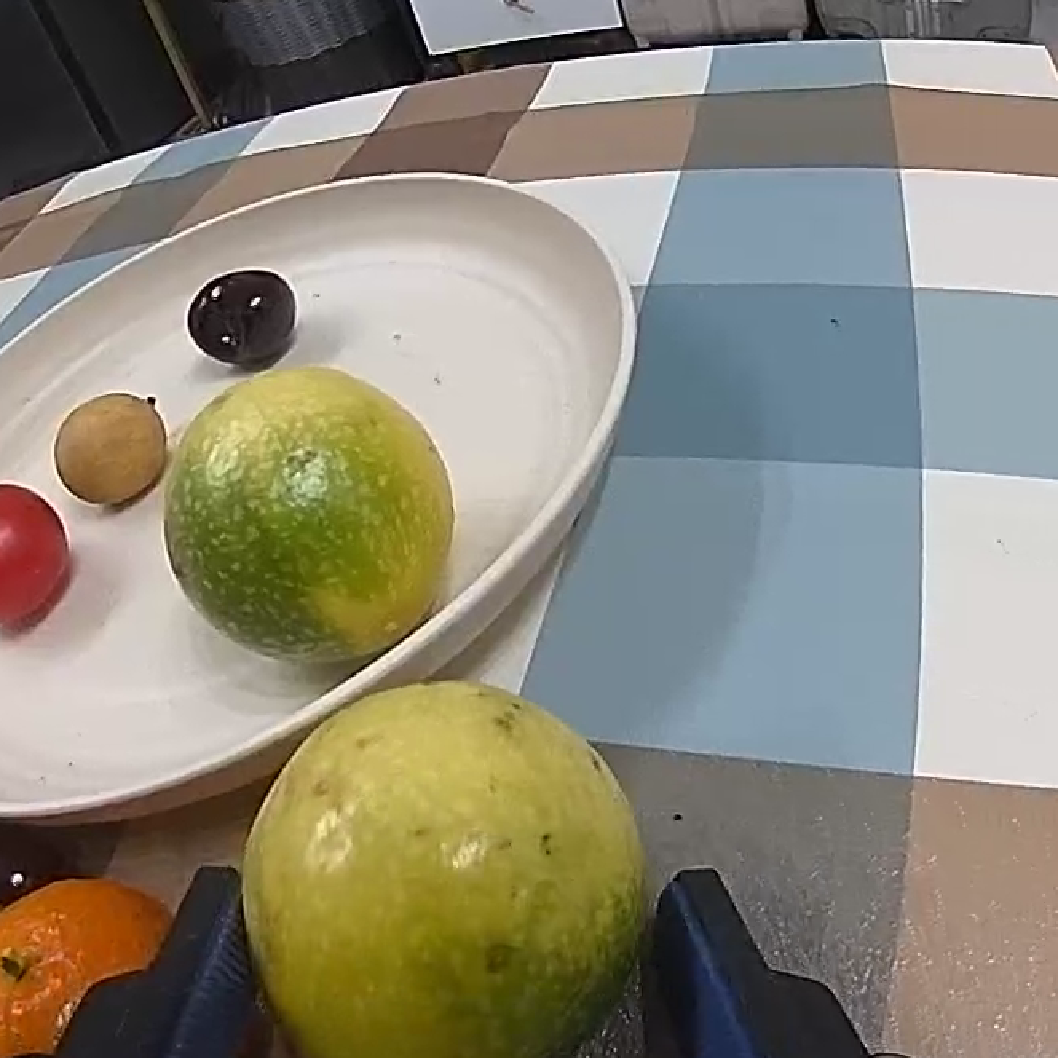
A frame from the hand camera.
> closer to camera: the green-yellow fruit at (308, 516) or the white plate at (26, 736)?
The green-yellow fruit is closer.
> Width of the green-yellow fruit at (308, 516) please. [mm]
52 millimetres
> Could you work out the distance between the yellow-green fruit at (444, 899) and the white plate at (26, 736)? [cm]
Close to 14.8 centimetres.
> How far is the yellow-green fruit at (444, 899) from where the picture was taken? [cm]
Close to 10.2 centimetres.
